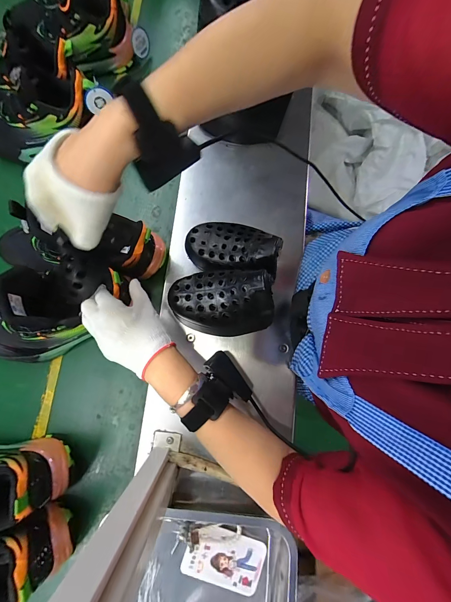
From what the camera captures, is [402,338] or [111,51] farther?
[111,51]

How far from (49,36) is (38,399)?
26.33 inches

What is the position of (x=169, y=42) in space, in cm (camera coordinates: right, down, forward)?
(-12.6, -58.2, 60.3)

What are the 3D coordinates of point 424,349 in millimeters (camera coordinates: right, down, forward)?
(134, 33, 180)

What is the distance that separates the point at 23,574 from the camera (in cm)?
30.3

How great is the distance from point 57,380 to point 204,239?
0.345 meters

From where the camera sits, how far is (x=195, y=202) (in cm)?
49.2

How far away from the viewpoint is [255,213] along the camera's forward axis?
0.505 metres

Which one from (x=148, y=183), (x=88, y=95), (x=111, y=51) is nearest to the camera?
(x=148, y=183)

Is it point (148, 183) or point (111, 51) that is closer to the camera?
point (148, 183)

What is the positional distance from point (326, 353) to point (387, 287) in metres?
0.080

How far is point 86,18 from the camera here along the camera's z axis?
490mm

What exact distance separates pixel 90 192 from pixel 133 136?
5.9cm

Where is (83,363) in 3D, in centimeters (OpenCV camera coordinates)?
(-24.3, 10.6, 45.8)

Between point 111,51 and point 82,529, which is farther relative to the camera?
point 111,51

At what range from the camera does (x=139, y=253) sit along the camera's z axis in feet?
1.276

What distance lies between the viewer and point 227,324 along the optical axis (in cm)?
38.9

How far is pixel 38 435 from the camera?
1.415ft

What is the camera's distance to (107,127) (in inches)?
8.31

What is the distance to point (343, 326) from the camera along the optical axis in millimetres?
258

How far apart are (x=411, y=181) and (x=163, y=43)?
2.154ft

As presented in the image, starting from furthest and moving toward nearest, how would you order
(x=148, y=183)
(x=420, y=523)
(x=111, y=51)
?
(x=111, y=51) > (x=148, y=183) > (x=420, y=523)

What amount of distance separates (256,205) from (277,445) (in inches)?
15.74
